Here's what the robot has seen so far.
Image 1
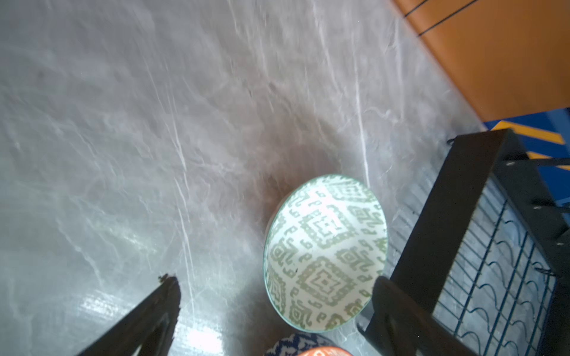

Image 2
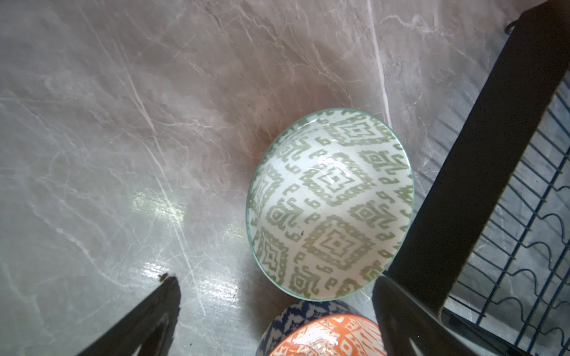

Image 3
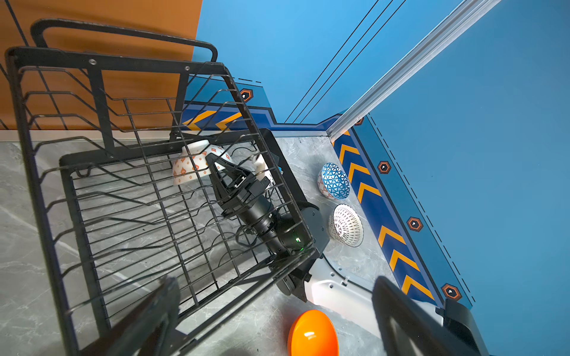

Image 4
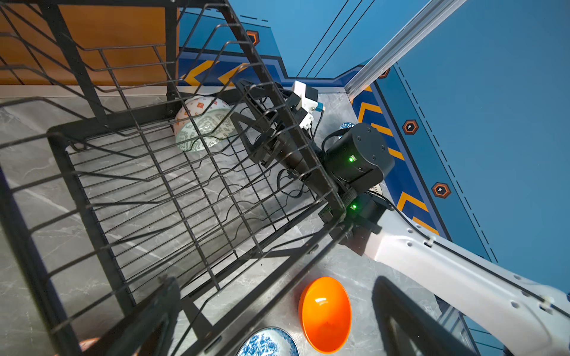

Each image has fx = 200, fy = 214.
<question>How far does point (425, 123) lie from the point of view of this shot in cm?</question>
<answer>59.1</answer>
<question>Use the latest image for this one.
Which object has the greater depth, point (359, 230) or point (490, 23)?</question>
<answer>point (490, 23)</answer>
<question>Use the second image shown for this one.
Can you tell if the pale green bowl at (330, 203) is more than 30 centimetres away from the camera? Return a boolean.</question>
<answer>false</answer>
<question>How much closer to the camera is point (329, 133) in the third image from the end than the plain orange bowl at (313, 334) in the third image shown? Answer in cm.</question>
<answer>26.5</answer>
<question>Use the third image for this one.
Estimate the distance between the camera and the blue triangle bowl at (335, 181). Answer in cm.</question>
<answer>66.7</answer>
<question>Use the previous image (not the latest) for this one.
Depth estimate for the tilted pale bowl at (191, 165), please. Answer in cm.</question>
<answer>35.2</answer>
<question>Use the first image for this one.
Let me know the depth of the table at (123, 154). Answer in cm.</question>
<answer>15.7</answer>
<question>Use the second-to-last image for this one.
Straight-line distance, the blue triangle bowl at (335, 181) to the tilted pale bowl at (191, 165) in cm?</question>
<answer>46.8</answer>
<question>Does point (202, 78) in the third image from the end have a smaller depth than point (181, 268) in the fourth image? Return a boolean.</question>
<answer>true</answer>
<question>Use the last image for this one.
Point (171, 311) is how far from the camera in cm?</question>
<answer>8.2</answer>
